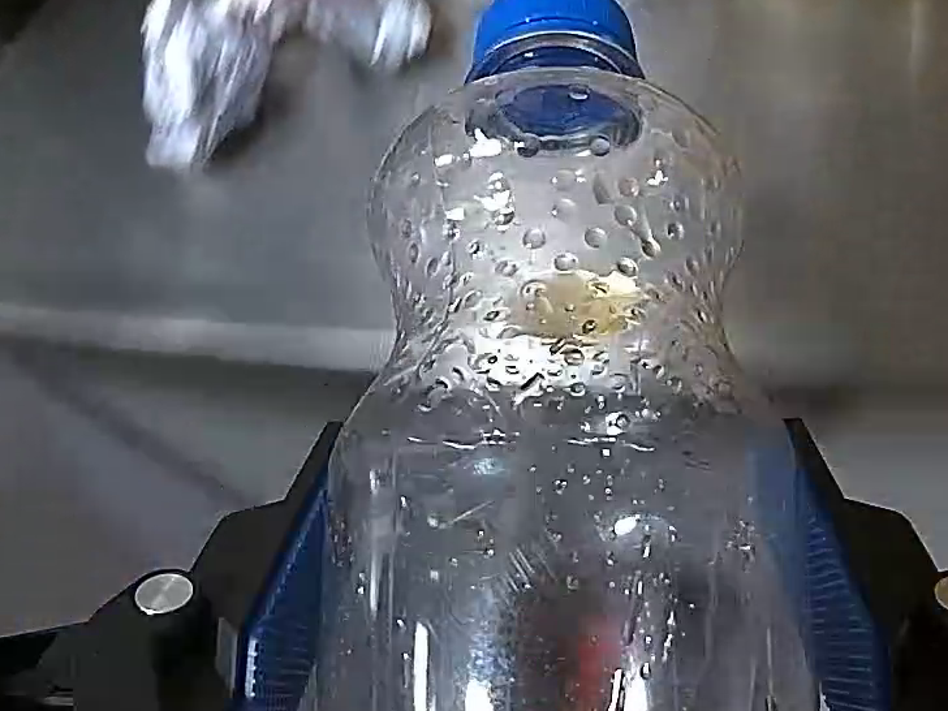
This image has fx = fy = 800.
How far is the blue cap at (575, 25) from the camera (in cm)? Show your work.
Real span ≈ 2.6 cm
Endpoints: (477, 30), (629, 23)
Apparent span = √((629 − 477)² + (30 − 23)²) = 152 px
Depth = focal length × real span ÷ apparent span = 800 × 2.6 ÷ 152 = 13.7 cm
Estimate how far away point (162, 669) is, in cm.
6.2
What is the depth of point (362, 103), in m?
0.290
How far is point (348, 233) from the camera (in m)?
0.253
